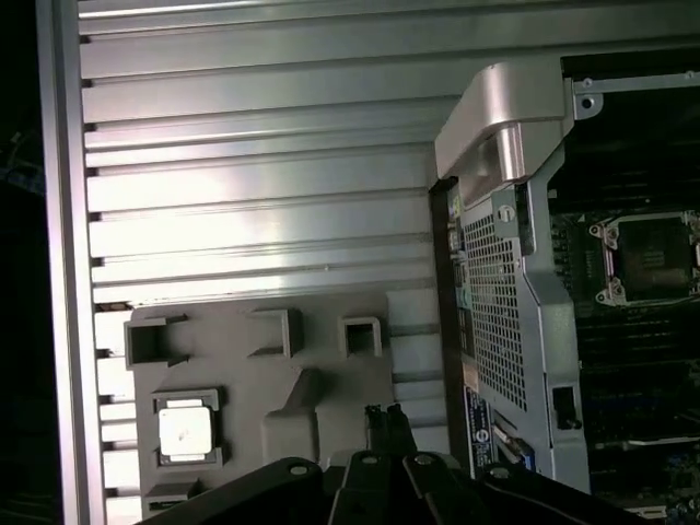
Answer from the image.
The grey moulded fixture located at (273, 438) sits 225 mm from the camera.
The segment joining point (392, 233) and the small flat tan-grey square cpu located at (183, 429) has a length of 236 mm.
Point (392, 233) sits 374 mm from the camera.
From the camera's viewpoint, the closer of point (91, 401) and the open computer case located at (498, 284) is the open computer case located at (498, 284).
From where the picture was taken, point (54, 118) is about 376 mm away.
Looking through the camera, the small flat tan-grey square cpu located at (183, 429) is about 349 mm away.
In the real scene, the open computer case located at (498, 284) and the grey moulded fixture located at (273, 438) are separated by 154 mm, point to point.
